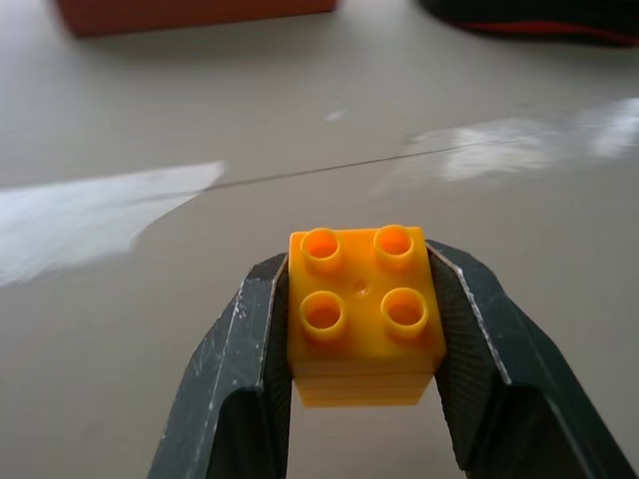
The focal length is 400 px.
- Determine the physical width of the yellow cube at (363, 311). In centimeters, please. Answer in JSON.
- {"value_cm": 3.1}
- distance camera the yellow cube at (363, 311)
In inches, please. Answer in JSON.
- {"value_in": 3.2}
